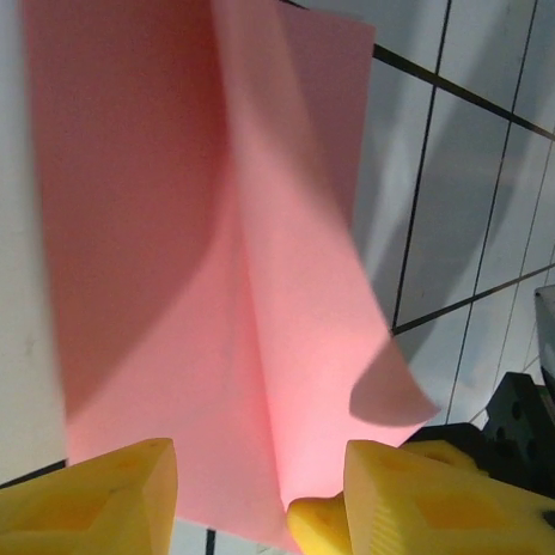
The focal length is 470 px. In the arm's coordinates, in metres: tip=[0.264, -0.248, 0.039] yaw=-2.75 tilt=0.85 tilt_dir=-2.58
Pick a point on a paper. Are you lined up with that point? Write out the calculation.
Paper: at (220, 325)
Spot straight below the gripper: (161, 405)
Offset right in the picture ≈ 0.019 m
Offset up in the picture ≈ 0.015 m
Picture right, in the arm's axes = (cos(yaw), sin(yaw)) = (cos(-2.75), sin(-2.75)) = (-0.924, -0.382)
Picture up, in the arm's axes = (-sin(yaw), cos(yaw)) = (0.382, -0.924)
Move = offset right * picture right + offset up * picture up = 0.019 * (-0.924, -0.382) + 0.015 * (0.382, -0.924) = (-0.012, -0.021) m
Target = tip + move = (0.264, -0.248) + (-0.012, -0.021) = (0.252, -0.269) m
Distance to move = sqrt((-0.012)^2 + (-0.021)^2) = 0.024 m
Lined up (within 0.02 m)? 0.024 >= 0.02, so no
